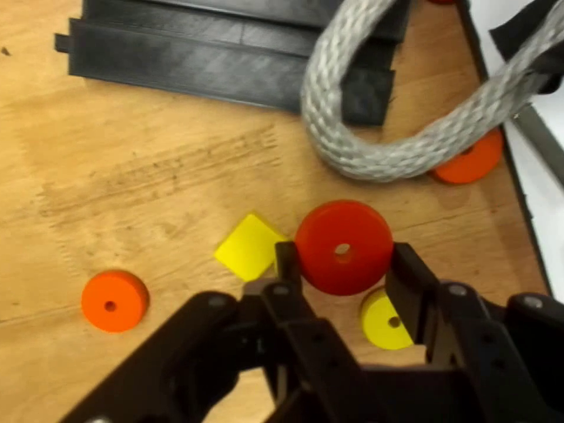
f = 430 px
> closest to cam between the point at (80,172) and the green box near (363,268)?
I'd need a view that shows the green box, and this one doesn't.
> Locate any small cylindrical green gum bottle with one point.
The camera can't see the small cylindrical green gum bottle from here.
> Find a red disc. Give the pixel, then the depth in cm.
(343,230), 16.0 centimetres
